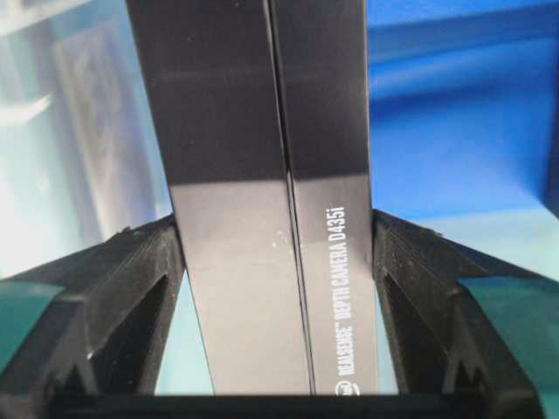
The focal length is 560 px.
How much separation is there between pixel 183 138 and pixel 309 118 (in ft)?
0.10

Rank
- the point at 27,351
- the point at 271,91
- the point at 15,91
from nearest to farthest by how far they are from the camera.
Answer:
the point at 27,351, the point at 271,91, the point at 15,91

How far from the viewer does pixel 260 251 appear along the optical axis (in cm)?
15.1

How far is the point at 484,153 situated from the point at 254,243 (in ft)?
0.59

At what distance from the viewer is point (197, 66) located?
5.15 inches

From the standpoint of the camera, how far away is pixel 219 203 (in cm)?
14.5

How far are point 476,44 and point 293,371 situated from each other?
0.594 feet

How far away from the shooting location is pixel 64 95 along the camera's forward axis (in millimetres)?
226

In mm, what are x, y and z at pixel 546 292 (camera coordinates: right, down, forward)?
(48, 15, 97)

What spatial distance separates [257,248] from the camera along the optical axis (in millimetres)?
150

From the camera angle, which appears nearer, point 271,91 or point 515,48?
point 271,91

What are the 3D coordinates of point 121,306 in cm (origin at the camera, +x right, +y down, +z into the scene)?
(-3.1, 2.1, 11.5)

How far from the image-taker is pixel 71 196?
21.9 cm

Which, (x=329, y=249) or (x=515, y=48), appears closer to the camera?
(x=329, y=249)

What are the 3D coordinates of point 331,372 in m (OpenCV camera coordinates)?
(0.018, 0.050, 0.166)

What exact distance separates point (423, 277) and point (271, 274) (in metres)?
0.05

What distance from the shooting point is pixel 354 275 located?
15.4 cm

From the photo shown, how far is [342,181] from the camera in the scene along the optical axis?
143mm

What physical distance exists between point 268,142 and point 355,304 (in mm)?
53

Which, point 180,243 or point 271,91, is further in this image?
point 180,243

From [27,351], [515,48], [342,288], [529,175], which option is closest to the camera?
[27,351]

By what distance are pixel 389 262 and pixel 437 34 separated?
160 mm

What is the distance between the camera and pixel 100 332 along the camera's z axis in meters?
0.10
